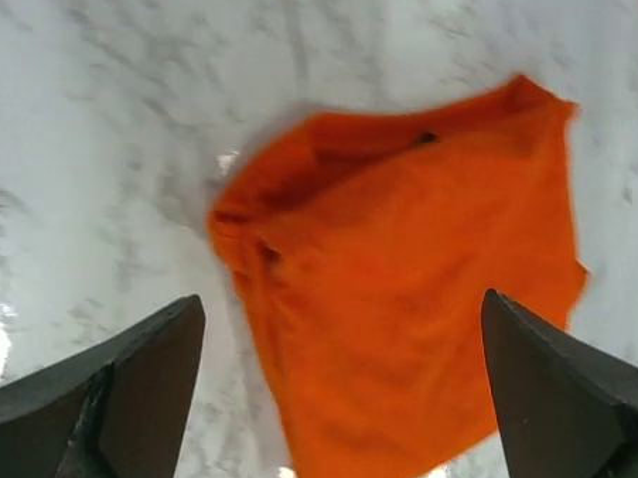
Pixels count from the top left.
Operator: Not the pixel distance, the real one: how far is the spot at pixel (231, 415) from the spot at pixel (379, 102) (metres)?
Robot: 0.183 meters
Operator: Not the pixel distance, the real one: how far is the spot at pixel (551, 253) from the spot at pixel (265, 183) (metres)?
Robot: 0.174 meters
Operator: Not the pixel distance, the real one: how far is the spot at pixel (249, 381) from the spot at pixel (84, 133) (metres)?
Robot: 0.149 meters
